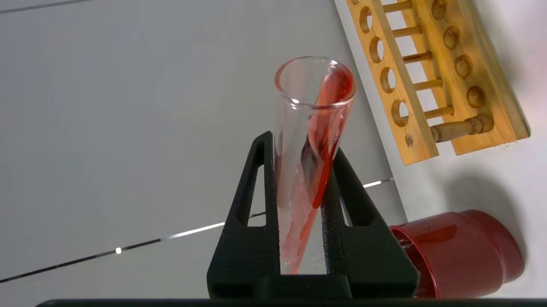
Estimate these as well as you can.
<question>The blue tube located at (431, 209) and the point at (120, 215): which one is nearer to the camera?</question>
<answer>not found</answer>
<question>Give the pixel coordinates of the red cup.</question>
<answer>(461, 251)</answer>
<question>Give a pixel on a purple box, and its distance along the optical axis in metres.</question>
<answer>not found</answer>
